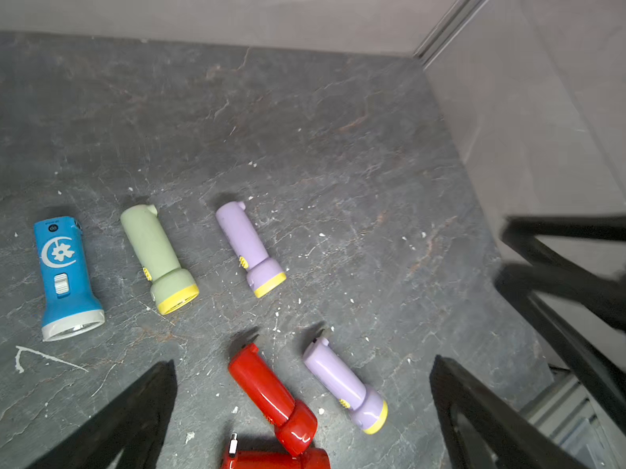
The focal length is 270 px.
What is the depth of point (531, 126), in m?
0.523
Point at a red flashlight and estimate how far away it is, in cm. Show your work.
Pixel: (286, 412)
Opposite edges: (236, 355), (310, 443)
Span in pixels = √((310 - 236)² + (443 - 355)²) = 115 px
Actual span ≈ 12.4 cm
Depth = focal length · actual span / span in pixels = 270 · 12.4 / 115 = 29.1 cm
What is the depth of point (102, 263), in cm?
31.0
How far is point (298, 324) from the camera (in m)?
0.371
